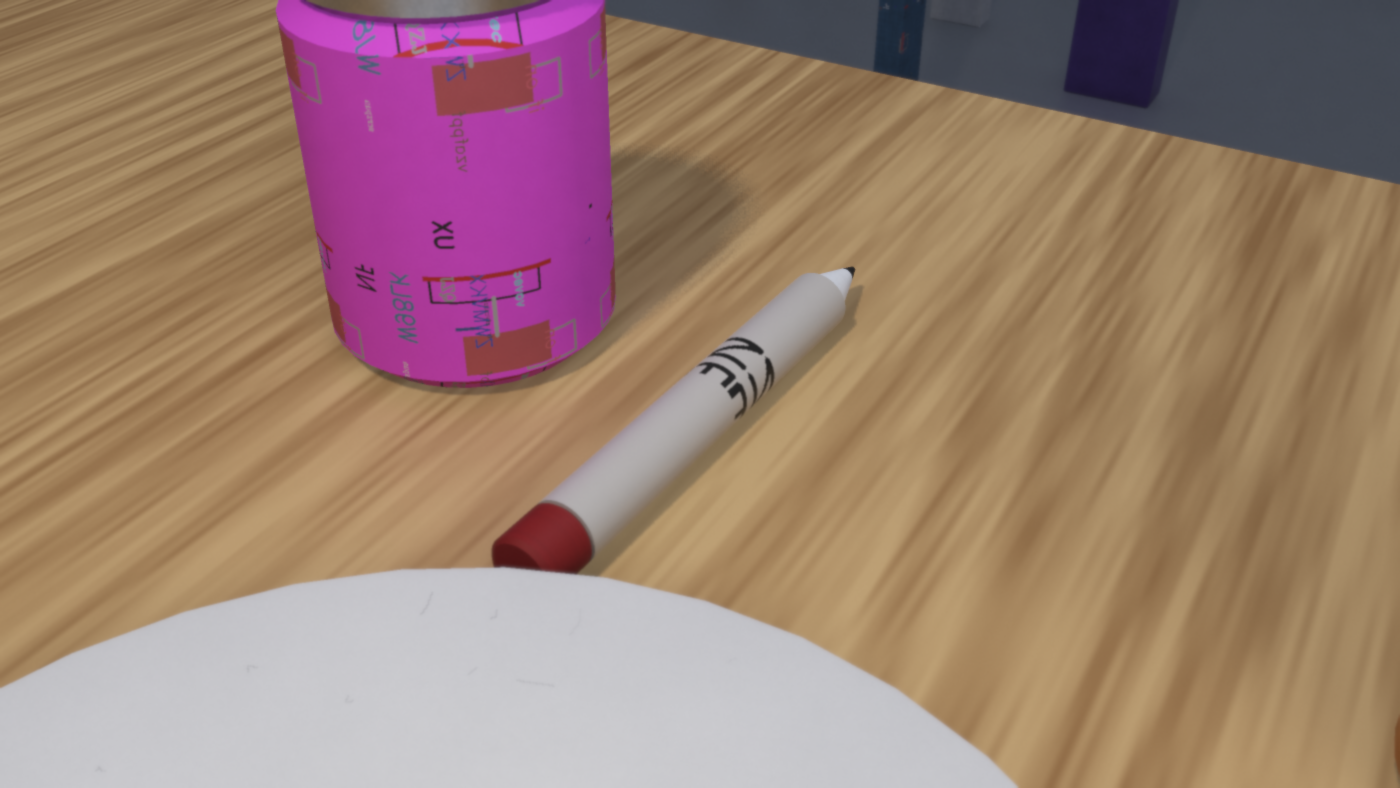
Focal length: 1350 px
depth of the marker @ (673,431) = 28.1 cm
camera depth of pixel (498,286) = 29.7 cm
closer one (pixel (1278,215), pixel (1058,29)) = Pixel (1278,215)
